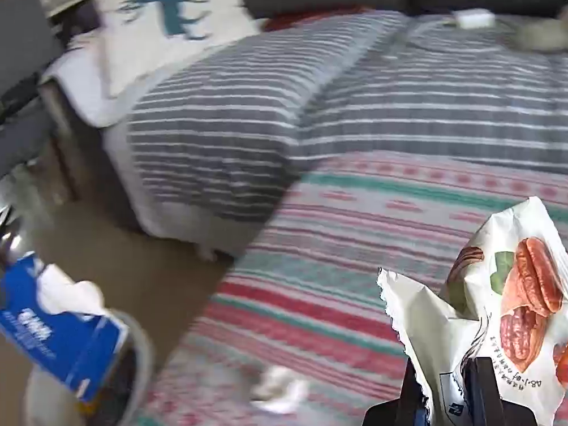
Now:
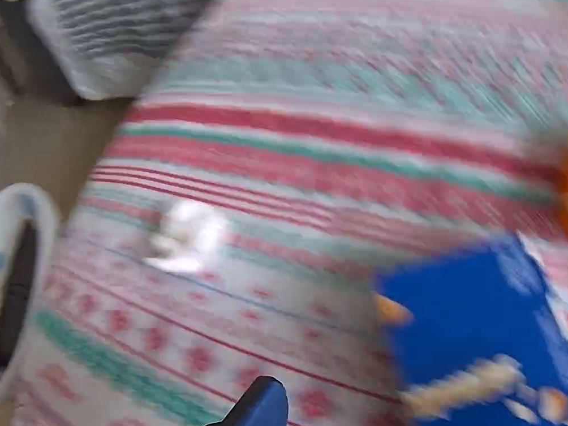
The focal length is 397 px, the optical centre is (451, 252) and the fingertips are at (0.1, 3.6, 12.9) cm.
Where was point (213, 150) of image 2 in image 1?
[291, 329]
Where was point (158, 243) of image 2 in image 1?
[258, 392]
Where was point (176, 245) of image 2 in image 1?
[273, 395]
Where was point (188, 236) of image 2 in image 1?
[281, 390]
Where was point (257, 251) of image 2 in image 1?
[327, 405]
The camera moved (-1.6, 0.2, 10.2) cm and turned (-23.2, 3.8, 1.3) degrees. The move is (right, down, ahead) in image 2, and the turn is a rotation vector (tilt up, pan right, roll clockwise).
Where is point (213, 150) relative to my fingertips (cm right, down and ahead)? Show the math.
Same point in image 1: (291, 329)
Lens distortion: too large to triangulate
Depth by eye ≈ 17.7 cm
Right of the camera ≈ -12.6 cm
Down from the camera ≈ -5.4 cm
From the fingertips = (right, down, depth) - fingertips = (-12.6, -5.4, 17.7) - (0.1, 3.6, 12.9) = (-12.7, -9.0, 4.8) cm
Between the fingers? no
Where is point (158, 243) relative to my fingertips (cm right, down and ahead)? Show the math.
Same point in image 1: (258, 392)
Lens distortion: too large to triangulate
Depth by eye ≈ 14.2 cm
Right of the camera ≈ -13.1 cm
Down from the camera ≈ -0.4 cm
From the fingertips = (right, down, depth) - fingertips = (-13.1, -0.4, 14.2) - (0.1, 3.6, 12.9) = (-13.2, -4.0, 1.3) cm
Between the fingers? no
